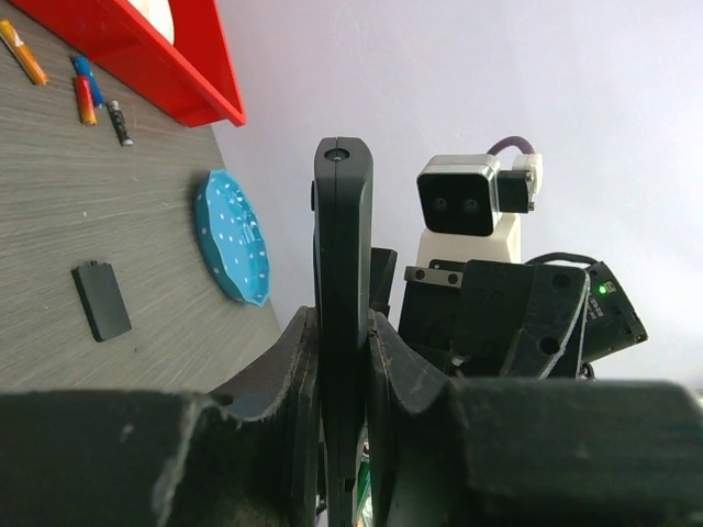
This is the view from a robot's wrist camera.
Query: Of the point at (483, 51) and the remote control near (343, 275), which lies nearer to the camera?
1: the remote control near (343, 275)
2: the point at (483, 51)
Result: 1
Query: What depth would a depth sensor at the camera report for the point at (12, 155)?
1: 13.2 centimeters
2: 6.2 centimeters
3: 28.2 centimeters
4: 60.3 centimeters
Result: 3
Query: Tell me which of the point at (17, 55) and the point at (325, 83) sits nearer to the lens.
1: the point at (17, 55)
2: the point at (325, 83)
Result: 1
